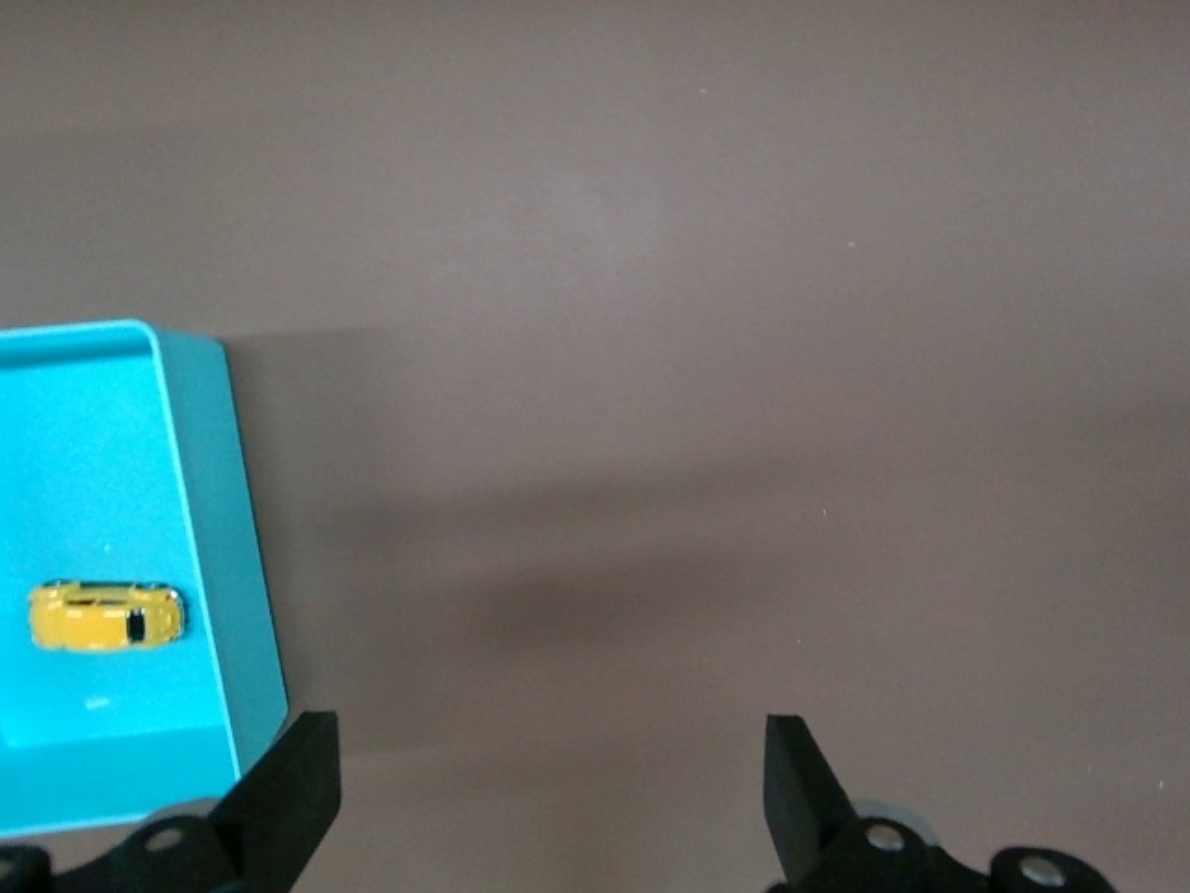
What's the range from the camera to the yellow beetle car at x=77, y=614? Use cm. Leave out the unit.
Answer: 51.2
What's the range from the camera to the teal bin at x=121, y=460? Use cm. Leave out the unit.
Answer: 53.4
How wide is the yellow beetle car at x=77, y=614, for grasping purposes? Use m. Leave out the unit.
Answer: 0.050
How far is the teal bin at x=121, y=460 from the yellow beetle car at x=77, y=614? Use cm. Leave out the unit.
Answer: 11.4
